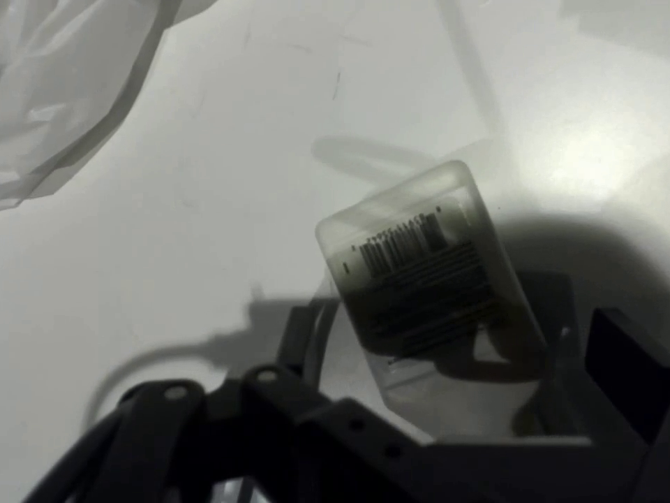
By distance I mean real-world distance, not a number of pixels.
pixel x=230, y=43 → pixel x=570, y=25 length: 13.3 cm.
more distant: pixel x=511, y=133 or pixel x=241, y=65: Pixel x=241, y=65.
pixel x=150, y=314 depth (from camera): 23.2 cm.
